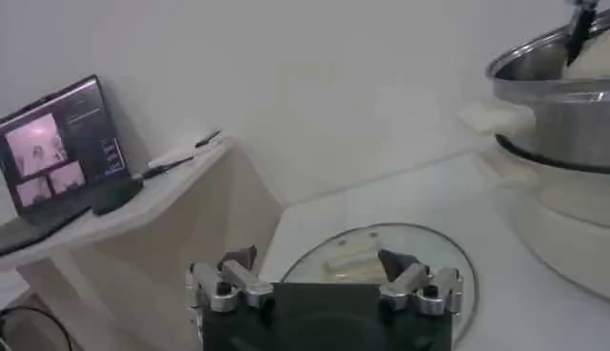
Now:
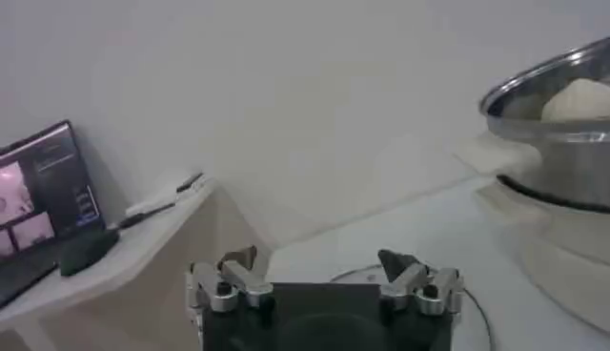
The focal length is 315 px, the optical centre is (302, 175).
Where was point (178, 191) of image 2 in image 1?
[197, 146]
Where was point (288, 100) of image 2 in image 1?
[304, 62]
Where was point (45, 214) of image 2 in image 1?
[77, 163]
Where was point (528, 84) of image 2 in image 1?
[541, 49]
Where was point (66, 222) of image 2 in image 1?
[95, 171]
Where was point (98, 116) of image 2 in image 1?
[123, 72]
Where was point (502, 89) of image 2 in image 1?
[514, 54]
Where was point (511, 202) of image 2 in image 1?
[507, 165]
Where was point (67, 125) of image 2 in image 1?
[94, 79]
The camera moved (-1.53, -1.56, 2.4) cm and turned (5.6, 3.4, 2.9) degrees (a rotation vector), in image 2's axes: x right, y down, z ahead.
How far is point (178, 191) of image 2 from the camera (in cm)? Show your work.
Match in image 1: (197, 146)
Lens distortion: small
Corrected for the turn = (197, 146) rotated by (-5.6, -3.4, -2.9) degrees = (176, 182)
Disparity in y = 182 - 191 = -9 px, too small to triangulate
Depth ≈ 65.1 cm
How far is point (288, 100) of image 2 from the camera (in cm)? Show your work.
Match in image 1: (304, 62)
Lens distortion: small
Corrected for the turn = (304, 62) rotated by (-5.6, -3.4, -2.9) degrees = (281, 96)
Disparity in x = 281 - 288 = -7 px, too small to triangulate
Depth ≈ 65.0 cm
